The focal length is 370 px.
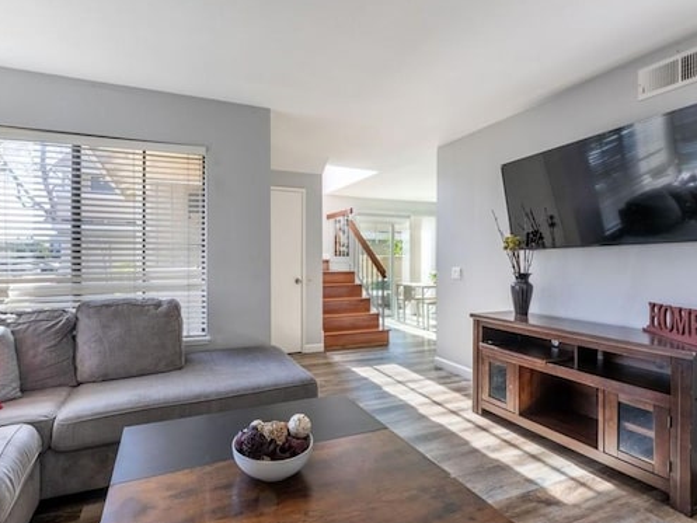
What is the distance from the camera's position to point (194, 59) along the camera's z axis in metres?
2.27

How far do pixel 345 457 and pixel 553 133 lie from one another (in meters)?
2.90

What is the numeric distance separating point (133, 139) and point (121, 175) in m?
0.29

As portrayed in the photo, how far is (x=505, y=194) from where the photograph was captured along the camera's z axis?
326 centimetres

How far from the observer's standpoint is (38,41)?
199 centimetres

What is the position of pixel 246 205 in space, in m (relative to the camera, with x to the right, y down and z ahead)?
(-0.86, -0.46, 3.00)

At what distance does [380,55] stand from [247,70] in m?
0.88

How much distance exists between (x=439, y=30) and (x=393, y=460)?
211cm

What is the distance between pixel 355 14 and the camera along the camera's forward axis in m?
1.90

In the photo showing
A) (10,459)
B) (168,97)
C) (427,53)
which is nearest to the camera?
(10,459)

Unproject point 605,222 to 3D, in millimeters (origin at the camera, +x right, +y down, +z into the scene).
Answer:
(1654, -257, 2588)

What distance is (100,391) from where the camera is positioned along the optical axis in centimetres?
194

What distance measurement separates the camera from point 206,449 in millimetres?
1334

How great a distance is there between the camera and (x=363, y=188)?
6.86 metres

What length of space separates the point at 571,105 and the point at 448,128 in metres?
1.01

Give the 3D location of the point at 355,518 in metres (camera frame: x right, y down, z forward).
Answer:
(0.01, 0.69, 1.01)

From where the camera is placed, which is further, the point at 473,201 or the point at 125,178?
the point at 473,201

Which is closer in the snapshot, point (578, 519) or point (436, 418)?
point (578, 519)

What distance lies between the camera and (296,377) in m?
2.27

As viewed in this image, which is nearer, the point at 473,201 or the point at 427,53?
the point at 427,53

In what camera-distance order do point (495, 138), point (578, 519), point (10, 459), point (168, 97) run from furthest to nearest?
point (495, 138) > point (168, 97) > point (578, 519) > point (10, 459)

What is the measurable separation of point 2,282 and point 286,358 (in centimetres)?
198

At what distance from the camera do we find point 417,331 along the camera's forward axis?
644cm
